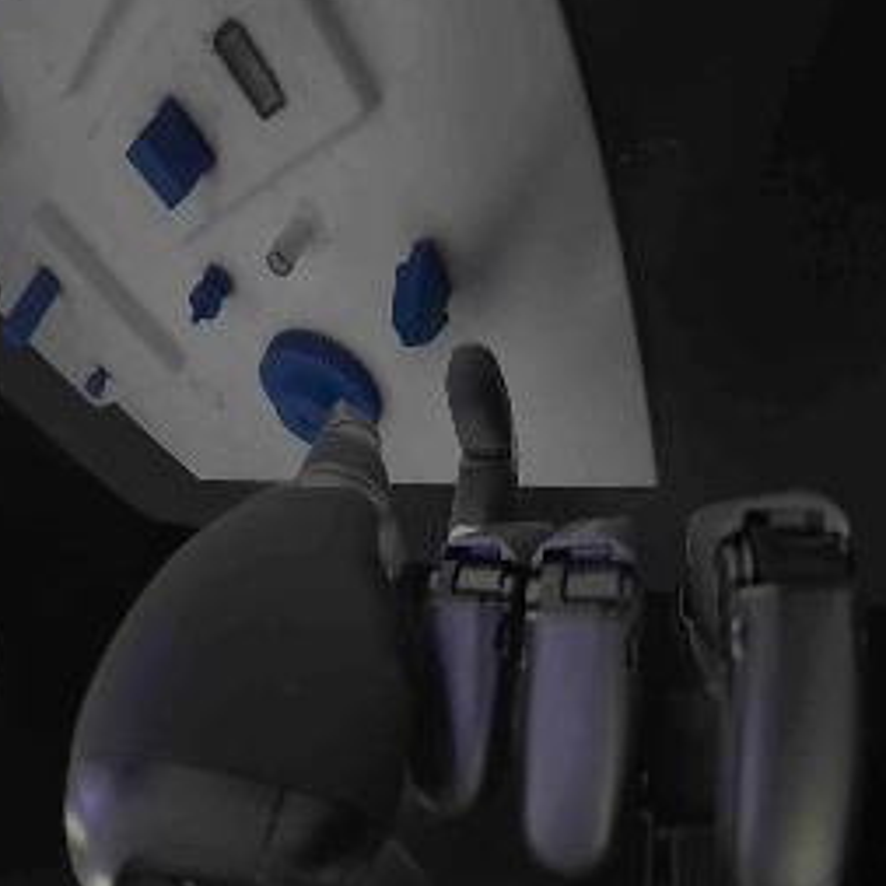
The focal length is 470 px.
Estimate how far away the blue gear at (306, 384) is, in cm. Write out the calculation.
Physical span ~ 4.3 cm
Edges: (270, 397), (359, 365)
Span in the image = sqrt((359 - 270)**2 + (397 - 365)**2) = 95 px
Distance from the camera = focal length * physical span / span in the image = 470 * 4.3 / 95 = 21.3 cm
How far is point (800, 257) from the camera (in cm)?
10.1
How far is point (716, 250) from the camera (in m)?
0.11
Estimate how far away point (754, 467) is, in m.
0.17
